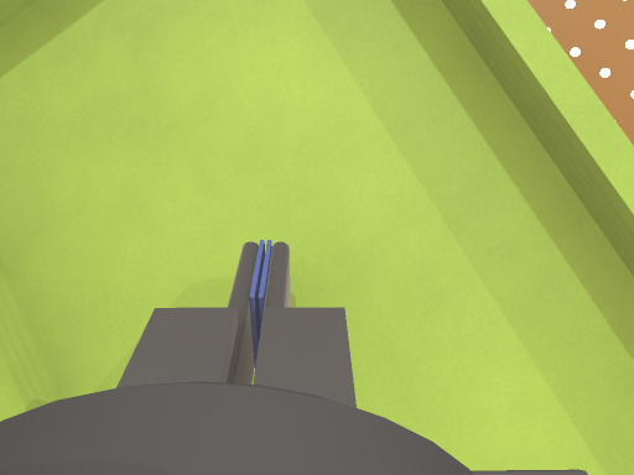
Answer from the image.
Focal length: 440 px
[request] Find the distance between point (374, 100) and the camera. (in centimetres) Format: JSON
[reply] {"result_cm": 11.6}
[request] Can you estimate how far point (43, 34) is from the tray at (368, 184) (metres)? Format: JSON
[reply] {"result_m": 0.112}
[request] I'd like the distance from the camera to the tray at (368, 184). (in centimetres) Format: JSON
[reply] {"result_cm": 11.5}
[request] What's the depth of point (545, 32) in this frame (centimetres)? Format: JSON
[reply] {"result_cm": 9.2}
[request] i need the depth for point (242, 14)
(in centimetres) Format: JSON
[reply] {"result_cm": 12.5}
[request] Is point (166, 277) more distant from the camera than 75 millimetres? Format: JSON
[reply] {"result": true}
